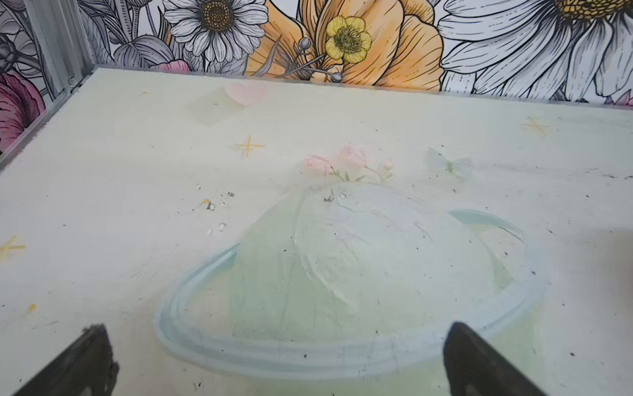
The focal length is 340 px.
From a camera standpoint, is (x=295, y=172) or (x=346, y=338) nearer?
(x=346, y=338)

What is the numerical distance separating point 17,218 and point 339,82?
0.368 m

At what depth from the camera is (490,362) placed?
88 mm

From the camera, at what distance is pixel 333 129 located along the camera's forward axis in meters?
0.350

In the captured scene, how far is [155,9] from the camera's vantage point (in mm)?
377

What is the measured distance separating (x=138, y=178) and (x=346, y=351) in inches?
7.98

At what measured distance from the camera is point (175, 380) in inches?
7.18

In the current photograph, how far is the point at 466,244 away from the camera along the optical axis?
0.271 metres

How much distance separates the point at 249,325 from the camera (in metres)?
0.205

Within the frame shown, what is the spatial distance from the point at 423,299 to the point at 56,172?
0.982 feet

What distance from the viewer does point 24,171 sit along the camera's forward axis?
26.1 centimetres

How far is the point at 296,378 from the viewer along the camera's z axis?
0.631 ft

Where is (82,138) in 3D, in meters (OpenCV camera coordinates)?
(-0.221, -0.052, 0.296)

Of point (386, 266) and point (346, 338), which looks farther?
point (386, 266)

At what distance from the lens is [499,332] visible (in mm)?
229

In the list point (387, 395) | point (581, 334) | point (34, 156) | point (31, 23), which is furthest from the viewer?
point (31, 23)

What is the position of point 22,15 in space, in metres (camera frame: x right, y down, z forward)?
(-0.322, -0.186, 0.321)

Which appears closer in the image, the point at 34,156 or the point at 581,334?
the point at 581,334

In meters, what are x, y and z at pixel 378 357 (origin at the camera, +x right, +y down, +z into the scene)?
(0.033, 0.083, 0.206)

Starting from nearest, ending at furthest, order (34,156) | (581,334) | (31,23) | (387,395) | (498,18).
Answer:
(387,395) < (581,334) < (34,156) < (31,23) < (498,18)

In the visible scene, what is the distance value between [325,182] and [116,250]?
166 mm

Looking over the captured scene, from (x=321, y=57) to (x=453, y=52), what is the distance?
16.5 centimetres

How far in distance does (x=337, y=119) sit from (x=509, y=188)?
0.171 meters
